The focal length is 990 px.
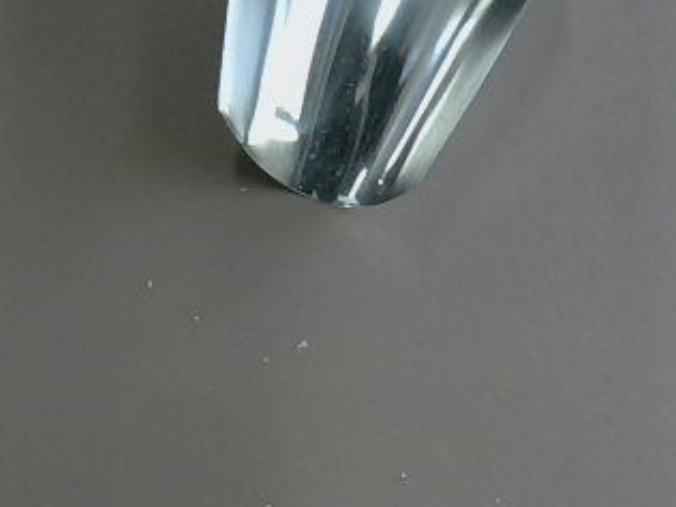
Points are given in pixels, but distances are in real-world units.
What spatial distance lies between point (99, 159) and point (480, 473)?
0.526ft

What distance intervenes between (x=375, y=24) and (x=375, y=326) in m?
0.09

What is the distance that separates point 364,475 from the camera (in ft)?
1.03

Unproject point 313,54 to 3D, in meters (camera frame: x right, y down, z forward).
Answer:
(-0.007, -0.061, 0.312)

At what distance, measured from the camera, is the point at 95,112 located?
0.33 meters

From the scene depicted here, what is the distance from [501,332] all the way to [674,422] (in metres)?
0.06

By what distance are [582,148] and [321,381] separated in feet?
0.37

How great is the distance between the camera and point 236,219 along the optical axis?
1.071 ft

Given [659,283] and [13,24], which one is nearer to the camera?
[659,283]

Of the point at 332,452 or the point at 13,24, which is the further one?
the point at 13,24

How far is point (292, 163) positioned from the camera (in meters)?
0.31

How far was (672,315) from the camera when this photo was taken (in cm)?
31.3

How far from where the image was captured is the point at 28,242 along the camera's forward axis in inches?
13.00

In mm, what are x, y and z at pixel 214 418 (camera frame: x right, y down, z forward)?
(-40, 53, 319)

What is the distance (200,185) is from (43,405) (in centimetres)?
8.7

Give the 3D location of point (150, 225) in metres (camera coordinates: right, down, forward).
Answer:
(-0.061, -0.009, 0.328)

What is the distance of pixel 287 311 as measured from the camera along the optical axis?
0.32m

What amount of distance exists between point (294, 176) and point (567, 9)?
0.10 meters

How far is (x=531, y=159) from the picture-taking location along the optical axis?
32.2 centimetres

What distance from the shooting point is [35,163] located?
1.094 ft
